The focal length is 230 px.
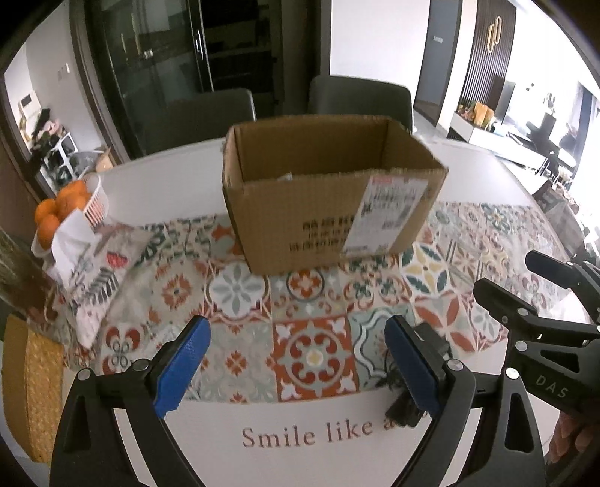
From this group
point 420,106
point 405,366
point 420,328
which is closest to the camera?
point 405,366

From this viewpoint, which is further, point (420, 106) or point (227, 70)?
point (420, 106)

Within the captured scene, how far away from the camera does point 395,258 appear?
0.324m

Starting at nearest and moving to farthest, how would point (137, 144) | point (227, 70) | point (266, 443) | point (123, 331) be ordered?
point (266, 443)
point (123, 331)
point (137, 144)
point (227, 70)

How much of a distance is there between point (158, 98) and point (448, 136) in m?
2.985

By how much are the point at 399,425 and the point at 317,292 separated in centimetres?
20.5

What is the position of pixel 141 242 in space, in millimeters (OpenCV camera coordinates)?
(-258, -20, 319)

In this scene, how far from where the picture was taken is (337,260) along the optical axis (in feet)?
0.995

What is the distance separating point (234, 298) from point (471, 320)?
34.8 cm

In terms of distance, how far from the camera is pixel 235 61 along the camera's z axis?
209.0 cm

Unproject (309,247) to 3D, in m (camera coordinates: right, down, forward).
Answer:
(0.015, -0.008, 0.267)

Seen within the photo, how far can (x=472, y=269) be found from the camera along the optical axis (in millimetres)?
308

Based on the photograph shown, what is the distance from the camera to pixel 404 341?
8.9 centimetres

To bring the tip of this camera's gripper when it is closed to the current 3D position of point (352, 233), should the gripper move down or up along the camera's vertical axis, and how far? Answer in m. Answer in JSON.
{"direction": "up", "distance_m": 0.059}

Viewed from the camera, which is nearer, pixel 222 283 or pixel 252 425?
pixel 252 425

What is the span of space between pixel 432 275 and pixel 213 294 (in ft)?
1.052

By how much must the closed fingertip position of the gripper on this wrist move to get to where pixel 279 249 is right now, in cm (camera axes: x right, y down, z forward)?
(-1.9, -4.1, 13.0)

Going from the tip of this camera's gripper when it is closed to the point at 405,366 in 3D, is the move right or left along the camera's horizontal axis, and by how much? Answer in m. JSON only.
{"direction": "right", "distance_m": 0.048}

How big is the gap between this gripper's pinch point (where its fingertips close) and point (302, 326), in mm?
152

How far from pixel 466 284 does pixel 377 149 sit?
0.261 meters

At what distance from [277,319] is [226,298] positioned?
0.248 ft

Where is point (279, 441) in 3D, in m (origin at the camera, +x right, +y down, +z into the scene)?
(-0.020, 0.209, 0.194)

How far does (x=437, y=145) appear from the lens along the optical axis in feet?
1.763

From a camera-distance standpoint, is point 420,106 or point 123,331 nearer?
point 123,331

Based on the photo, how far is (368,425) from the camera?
201 mm

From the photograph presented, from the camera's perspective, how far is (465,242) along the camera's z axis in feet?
1.115

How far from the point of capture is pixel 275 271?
11.85 inches
